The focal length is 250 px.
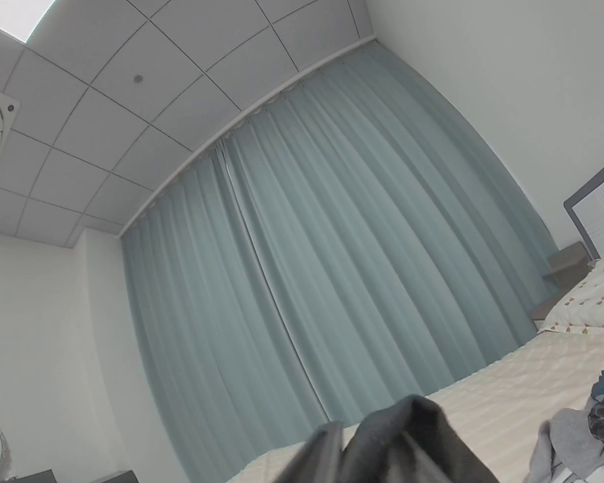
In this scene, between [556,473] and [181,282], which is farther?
[181,282]

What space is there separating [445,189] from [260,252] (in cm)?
129.2

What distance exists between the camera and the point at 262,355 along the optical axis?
1.62m

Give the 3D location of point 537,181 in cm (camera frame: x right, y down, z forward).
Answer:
(120.9, -38.4, 101.1)

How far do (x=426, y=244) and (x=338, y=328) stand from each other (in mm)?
726

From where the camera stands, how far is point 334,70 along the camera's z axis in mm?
2067

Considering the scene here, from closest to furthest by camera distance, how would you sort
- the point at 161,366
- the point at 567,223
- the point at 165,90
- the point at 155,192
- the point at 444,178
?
the point at 567,223 → the point at 444,178 → the point at 165,90 → the point at 161,366 → the point at 155,192

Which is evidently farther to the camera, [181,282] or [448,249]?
[181,282]

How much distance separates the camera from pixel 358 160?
1705 millimetres

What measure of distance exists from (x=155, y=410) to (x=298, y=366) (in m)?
1.61

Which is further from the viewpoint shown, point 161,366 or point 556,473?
point 161,366

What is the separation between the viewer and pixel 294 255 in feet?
5.62

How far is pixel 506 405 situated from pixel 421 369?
0.79 meters

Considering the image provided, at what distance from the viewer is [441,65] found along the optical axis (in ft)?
4.41

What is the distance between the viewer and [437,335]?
1197 millimetres

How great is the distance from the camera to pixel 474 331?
43.94 inches

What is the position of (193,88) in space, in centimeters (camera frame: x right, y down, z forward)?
(-89.7, -124.6, 193.4)

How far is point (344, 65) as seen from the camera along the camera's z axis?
203.5 cm

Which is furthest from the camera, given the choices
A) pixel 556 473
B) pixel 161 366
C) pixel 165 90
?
pixel 161 366

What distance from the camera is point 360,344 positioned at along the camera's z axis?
1.37m

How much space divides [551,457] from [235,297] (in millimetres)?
1871

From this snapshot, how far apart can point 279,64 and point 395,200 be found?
1.56 meters

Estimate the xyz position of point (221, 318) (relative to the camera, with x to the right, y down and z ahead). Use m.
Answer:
(-0.619, 0.557, 1.849)
